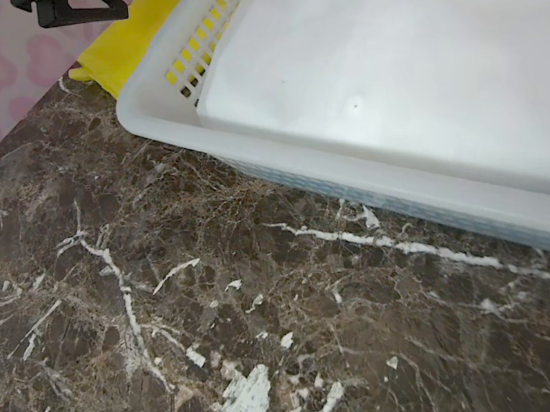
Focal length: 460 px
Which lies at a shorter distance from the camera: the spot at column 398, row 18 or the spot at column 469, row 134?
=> the spot at column 469, row 134
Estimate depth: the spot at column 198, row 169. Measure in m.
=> approx. 0.426 metres
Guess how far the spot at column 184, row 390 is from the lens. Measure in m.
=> approx. 0.324 metres
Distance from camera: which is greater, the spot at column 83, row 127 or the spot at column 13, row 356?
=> the spot at column 83, row 127
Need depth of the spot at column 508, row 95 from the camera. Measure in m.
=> approx. 0.218 metres
